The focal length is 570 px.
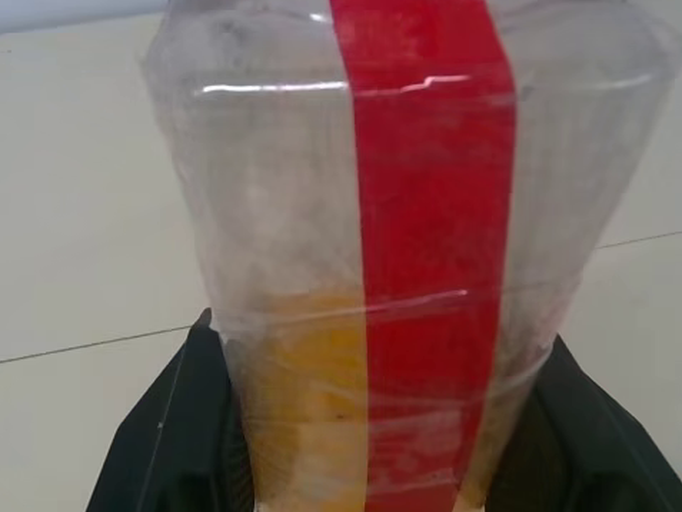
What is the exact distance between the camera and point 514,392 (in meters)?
0.07

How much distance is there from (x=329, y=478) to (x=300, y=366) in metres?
0.01

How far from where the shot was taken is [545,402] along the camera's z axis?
6.4cm

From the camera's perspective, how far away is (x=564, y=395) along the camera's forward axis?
2.59 inches

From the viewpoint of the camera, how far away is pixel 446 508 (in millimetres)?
69

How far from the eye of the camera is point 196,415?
61 millimetres

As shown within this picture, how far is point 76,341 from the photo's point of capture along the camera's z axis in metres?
0.20

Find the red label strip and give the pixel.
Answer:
[425,248]

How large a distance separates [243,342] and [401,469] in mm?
23

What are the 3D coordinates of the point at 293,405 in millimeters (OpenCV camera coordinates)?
(-5, 16, 62)

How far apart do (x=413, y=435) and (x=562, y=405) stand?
18mm

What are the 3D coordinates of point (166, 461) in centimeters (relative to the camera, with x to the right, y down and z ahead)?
(-1.8, 2.2, 5.8)

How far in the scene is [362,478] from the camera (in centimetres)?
6.3

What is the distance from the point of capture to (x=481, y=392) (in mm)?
62
